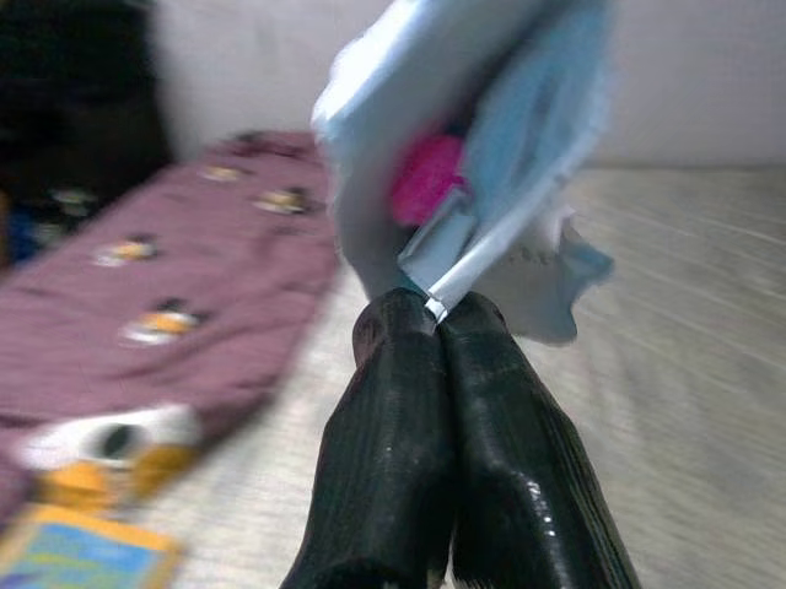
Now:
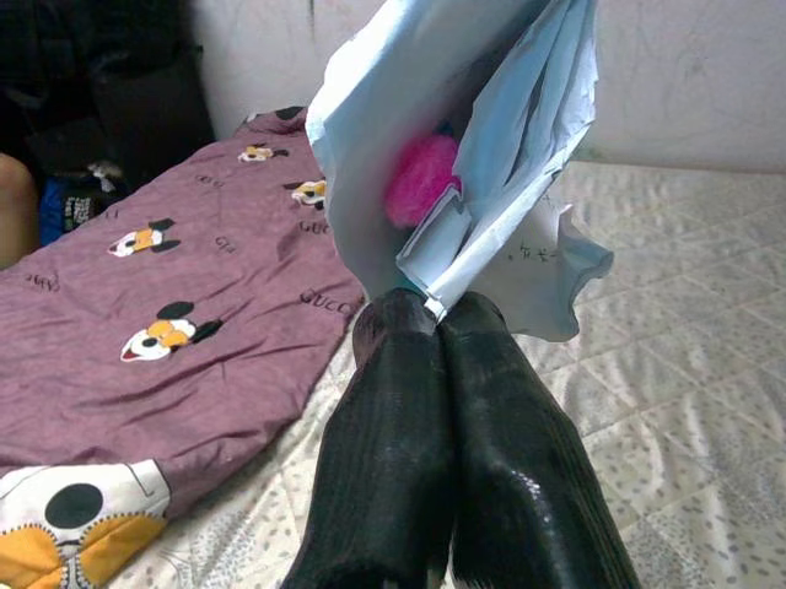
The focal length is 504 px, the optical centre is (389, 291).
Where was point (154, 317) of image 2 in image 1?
[151, 312]
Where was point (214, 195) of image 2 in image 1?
[187, 210]
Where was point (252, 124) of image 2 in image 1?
[214, 148]
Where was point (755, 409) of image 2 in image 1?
[646, 338]
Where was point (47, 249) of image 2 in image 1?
[35, 265]
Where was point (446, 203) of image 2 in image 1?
moved
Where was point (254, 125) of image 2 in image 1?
[216, 149]
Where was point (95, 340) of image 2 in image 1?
[100, 334]
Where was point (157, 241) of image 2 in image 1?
[141, 251]
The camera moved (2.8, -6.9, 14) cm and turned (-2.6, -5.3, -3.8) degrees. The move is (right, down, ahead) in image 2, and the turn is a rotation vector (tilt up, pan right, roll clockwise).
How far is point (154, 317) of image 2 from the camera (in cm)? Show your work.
Match in image 1: (151, 312)
Lens distortion: small
With the camera's turn undone = (151, 312) rotated by (2.6, 5.3, 3.8) degrees = (206, 275)
Parallax in x = 206 - 154 = 52 px
Pixels from centre = 206 - 389 = -183 px
Depth = (focal length · move right - pixels from centre · move ahead) / parallax = (504 · 2.8 - (-183) · 14) / 52 = (1411.2 - (-2562)) / 52 = 3973.2 / 52 = 76.4 cm
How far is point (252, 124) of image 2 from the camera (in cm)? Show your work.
Match in image 1: (214, 148)
Lens distortion: small
With the camera's turn undone = (214, 148) rotated by (2.6, 5.3, 3.8) degrees = (273, 117)
Parallax in x = 273 - 252 = 21 px
Pixels from centre = 273 - 389 = -116 px
Depth = (focal length · move right - pixels from centre · move ahead) / parallax = (504 · 2.8 - (-116) · 14) / 21 = (1411.2 - (-1624)) / 21 = 3035.2 / 21 = 144.5 cm
